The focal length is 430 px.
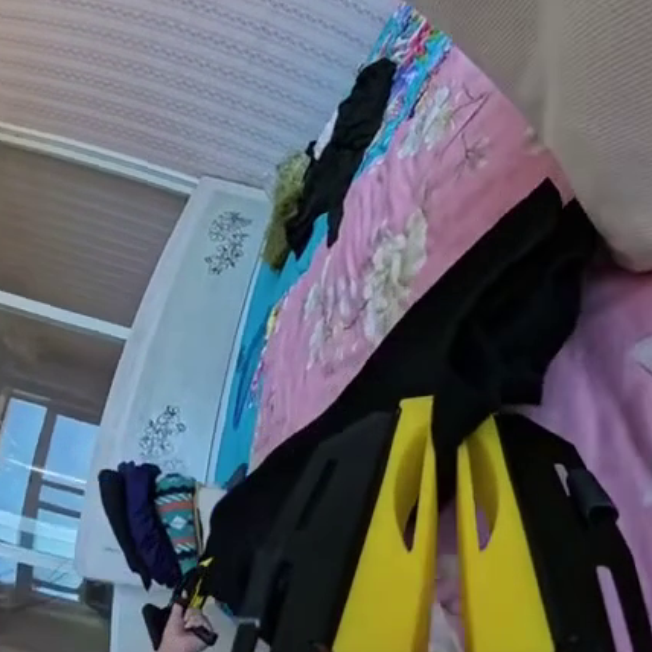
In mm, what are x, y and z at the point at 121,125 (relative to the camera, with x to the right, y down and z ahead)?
(-1183, -1121, 2234)

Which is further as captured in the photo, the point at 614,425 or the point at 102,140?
the point at 102,140

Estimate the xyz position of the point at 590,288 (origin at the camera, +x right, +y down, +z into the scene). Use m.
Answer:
(0.173, -0.030, 0.251)

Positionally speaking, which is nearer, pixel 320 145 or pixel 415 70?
pixel 415 70

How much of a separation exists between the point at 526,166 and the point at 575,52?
0.22 meters

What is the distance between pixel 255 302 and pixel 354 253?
1317mm

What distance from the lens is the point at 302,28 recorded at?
170.9 centimetres

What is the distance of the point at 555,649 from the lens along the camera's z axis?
4.6 cm

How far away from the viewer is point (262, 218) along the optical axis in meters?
2.45

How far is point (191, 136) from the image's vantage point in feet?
7.53

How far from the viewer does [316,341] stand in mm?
909

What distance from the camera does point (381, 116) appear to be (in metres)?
1.07

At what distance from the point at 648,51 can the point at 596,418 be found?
0.20 m

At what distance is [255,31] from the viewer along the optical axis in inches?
68.76

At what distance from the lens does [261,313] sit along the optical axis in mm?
1920

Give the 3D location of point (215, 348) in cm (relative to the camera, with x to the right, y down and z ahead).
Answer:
(-52.3, 9.3, 204.7)

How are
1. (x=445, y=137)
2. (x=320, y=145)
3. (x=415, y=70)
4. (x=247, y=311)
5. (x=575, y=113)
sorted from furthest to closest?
(x=247, y=311) → (x=320, y=145) → (x=415, y=70) → (x=445, y=137) → (x=575, y=113)

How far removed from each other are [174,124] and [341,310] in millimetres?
1963

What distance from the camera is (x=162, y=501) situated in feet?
3.95

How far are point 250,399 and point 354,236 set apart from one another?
0.91 m

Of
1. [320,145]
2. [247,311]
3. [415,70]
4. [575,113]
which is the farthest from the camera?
[247,311]

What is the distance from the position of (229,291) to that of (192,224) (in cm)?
47.5
